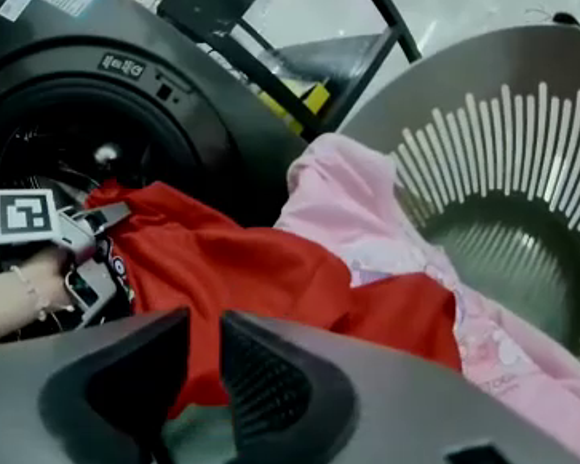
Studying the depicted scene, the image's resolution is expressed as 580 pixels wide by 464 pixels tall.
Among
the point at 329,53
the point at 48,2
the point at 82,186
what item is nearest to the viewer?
the point at 48,2

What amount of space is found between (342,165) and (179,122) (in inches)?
8.72

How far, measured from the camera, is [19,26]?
0.094 meters

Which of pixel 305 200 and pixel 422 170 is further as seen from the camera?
pixel 422 170

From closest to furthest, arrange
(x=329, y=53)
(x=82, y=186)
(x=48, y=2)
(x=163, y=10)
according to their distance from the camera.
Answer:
(x=48, y=2)
(x=163, y=10)
(x=82, y=186)
(x=329, y=53)

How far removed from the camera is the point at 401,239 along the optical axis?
0.276 metres

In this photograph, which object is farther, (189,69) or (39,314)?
(189,69)

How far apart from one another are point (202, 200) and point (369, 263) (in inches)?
9.94

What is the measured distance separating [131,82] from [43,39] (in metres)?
0.126

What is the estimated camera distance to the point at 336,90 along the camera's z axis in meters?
0.665

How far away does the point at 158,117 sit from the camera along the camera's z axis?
263 mm

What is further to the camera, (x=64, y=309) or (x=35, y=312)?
(x=64, y=309)

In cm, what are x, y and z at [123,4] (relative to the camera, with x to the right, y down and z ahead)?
(-18.3, -27.9, 16.4)

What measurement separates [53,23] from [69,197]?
1.983 feet

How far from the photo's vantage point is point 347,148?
0.238 m

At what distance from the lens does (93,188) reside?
0.571 meters

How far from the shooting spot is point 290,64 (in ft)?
2.967

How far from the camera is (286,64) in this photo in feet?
3.005

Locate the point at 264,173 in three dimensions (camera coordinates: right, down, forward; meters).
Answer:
(-0.040, -0.097, 0.399)

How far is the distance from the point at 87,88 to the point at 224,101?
19.2cm

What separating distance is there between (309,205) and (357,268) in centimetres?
7.7

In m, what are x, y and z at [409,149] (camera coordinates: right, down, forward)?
(0.150, -0.093, 0.286)

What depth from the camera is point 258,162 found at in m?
0.381
